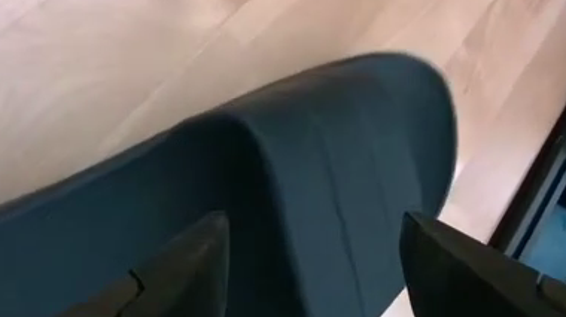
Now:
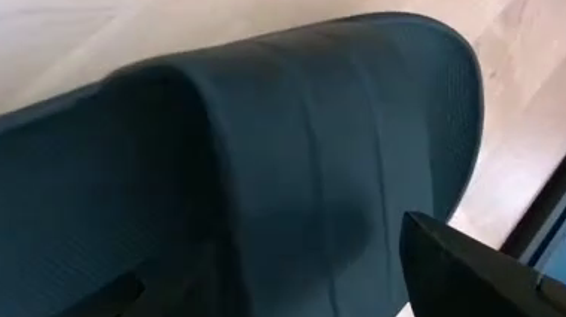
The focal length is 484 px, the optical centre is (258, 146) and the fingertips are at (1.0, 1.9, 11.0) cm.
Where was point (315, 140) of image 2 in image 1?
[326, 159]
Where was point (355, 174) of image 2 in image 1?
[361, 187]
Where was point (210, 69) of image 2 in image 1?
[255, 115]
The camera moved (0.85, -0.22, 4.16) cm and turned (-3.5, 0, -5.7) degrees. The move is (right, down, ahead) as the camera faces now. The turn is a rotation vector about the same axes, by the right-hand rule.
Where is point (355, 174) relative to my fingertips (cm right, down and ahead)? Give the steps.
Same point in image 1: (361, 187)
Lens distortion: small
With the camera's turn undone = (361, 187) rotated by (3.5, 0, 5.7) degrees = (357, 167)
Parallax in y = 167 − 174 = -7 px, too small to triangulate
Depth ≈ 10.9 cm
Right of the camera = (x − centre x) × depth ÷ focal length = (355 − 258) × 10.9 ÷ 484 = 2.2 cm
Down from the camera = (y − centre y) × depth ÷ focal length = (174 − 146) × 10.9 ÷ 484 = 0.6 cm
From the fingertips = (right, down, depth) − fingertips = (2.2, 0.6, 10.9) − (1.0, 1.9, 11.0) = (1.2, -1.3, -0.1) cm
Is that point where the fingertips would close? maybe
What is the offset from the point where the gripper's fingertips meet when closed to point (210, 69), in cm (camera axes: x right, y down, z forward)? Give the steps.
Same point in image 1: (255, 115)
Lens distortion: small
With the camera's turn undone = (255, 115) rotated by (3.5, 0, 5.7) degrees = (260, 85)
Parallax in x = 260 − 210 = 50 px
Pixels from centre = 260 − 258 = 2 px
Depth = (focal length × move right − pixels from centre × move ahead) ÷ parallax = (484 × 0.85 − 2 × 4.16) ÷ 50 = (411.4 − 8.32) ÷ 50 = 403.08 ÷ 50 = 8.1 cm
Right of the camera = (x − centre x) × depth ÷ focal length = (210 − 258) × 8.1 ÷ 484 = -0.8 cm
Down from the camera = (y − centre y) × depth ÷ focal length = (69 − 146) × 8.1 ÷ 484 = -1.3 cm
From the fingertips = (right, down, depth) − fingertips = (-0.8, -1.3, 8.1) − (1.0, 1.9, 11.0) = (-1.8, -3.2, -2.9) cm
Is that point where the fingertips would close? no
